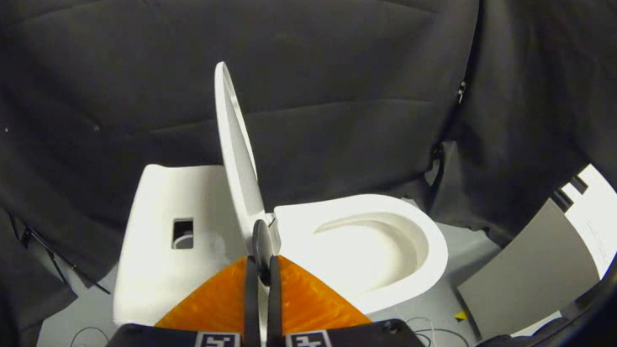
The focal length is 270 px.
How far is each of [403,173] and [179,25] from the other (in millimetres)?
1188

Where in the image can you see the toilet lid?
[235,147]

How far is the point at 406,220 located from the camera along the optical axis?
69.7cm

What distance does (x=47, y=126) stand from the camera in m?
0.455

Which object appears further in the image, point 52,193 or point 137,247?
point 52,193

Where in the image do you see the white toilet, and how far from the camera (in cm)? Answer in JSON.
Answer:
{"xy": [164, 256], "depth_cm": 35.2}

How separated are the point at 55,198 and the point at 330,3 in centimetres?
111.4

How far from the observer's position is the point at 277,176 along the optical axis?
0.940 meters

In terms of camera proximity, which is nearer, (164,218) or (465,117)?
(164,218)

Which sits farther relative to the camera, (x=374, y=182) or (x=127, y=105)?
(x=374, y=182)

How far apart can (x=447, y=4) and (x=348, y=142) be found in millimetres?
746

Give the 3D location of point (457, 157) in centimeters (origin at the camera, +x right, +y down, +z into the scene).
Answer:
(78.3, -6.7, 125.2)

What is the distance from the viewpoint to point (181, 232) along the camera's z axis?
41.3 cm

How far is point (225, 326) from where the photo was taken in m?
0.081

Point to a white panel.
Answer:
[601, 214]

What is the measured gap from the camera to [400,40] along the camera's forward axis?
75.1 centimetres

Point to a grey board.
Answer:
(525, 273)

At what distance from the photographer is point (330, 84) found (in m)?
0.762

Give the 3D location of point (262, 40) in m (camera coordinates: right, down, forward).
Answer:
(-0.102, -0.369, 0.578)

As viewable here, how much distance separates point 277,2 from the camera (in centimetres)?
51.8

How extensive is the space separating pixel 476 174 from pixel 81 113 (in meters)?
1.603
